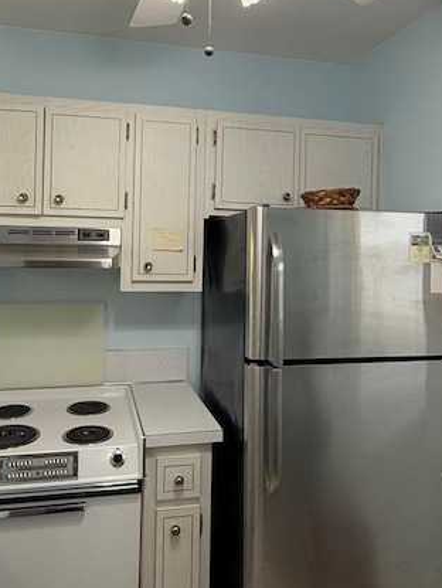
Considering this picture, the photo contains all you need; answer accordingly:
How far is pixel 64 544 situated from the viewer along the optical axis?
1.73 meters

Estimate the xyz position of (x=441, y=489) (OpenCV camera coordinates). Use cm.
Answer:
(76, 67, 189)

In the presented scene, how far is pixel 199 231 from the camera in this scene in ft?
7.02

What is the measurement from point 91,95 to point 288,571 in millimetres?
2077

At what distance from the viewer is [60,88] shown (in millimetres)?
2229

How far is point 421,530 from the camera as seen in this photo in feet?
6.17

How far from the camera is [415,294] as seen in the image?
181cm

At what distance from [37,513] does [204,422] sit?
639mm

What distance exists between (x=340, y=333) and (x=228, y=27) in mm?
1441

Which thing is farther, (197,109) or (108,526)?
(197,109)

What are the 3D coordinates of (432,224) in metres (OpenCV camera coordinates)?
(0.74, -0.25, 1.80)

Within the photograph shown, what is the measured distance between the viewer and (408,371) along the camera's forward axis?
6.00ft

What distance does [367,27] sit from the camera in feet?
7.21

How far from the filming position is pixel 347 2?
1960 millimetres

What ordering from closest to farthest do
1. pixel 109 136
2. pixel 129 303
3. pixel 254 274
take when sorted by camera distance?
1. pixel 254 274
2. pixel 109 136
3. pixel 129 303

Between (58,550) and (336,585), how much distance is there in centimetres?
93

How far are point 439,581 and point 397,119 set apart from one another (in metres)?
1.81

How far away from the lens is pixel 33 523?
5.58ft

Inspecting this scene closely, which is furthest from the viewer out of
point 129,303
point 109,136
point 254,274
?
point 129,303

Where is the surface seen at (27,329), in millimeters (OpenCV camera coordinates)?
(-885, 150, 2278)

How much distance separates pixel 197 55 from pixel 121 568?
2197 mm

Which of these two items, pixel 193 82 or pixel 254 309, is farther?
pixel 193 82
